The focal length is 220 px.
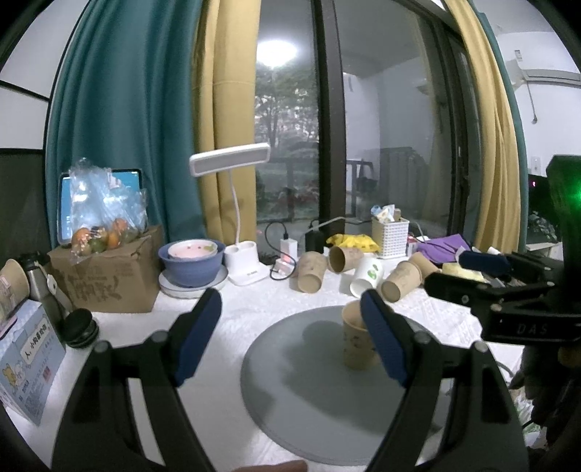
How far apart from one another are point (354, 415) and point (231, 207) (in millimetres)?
498

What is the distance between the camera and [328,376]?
253mm

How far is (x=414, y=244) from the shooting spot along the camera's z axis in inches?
24.71

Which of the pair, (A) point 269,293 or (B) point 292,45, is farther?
(B) point 292,45

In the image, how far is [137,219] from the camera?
16.98 inches

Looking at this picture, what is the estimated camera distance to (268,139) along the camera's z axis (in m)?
0.66

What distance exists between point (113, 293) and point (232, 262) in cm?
30.0

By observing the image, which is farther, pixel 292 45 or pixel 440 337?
pixel 292 45

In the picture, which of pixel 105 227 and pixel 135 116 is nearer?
pixel 105 227

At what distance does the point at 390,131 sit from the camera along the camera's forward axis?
78.9cm

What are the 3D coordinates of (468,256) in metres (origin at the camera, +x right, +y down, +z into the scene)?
(0.177, 0.021, 0.167)

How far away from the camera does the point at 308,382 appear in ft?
0.80

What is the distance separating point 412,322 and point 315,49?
0.90m

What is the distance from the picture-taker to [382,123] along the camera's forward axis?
2.510 ft

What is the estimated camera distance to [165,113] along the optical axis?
1.401 feet

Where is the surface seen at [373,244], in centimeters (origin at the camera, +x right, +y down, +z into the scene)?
(25.4, 2.9, 63.5)

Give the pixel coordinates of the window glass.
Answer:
[275, 55]

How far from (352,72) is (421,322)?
84.0 centimetres
